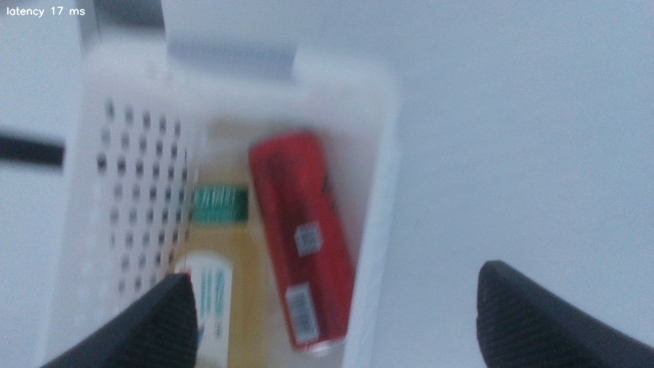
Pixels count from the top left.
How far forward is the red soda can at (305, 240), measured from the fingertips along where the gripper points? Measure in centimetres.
19.0 cm
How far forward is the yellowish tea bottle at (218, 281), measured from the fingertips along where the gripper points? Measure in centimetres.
17.9 cm
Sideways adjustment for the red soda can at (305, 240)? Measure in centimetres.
1.9 cm left
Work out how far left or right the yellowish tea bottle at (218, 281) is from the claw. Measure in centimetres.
8.0 cm left
